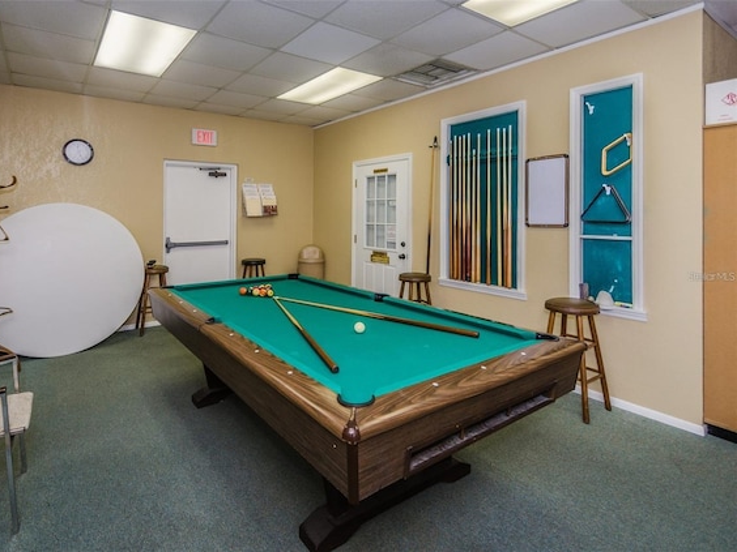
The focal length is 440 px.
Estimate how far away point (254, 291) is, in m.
3.28
